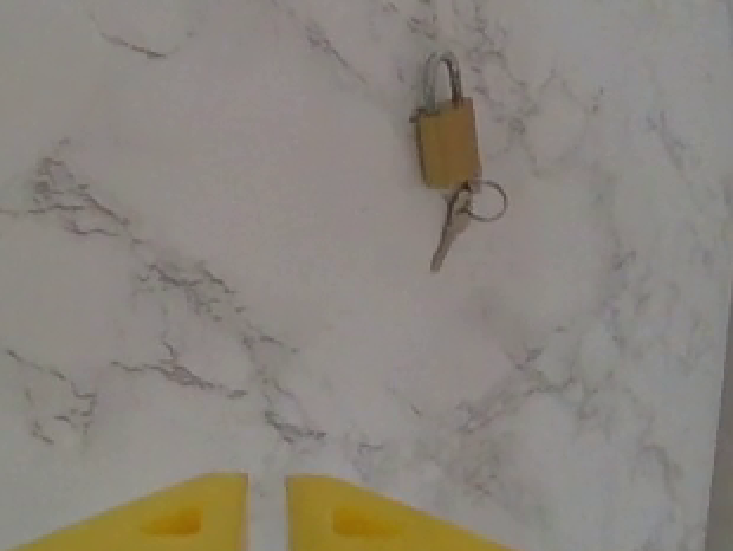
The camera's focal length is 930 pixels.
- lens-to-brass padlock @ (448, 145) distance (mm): 300
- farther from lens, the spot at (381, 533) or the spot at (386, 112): spot at (386, 112)
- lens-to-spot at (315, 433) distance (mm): 267
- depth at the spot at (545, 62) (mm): 375
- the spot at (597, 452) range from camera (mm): 458
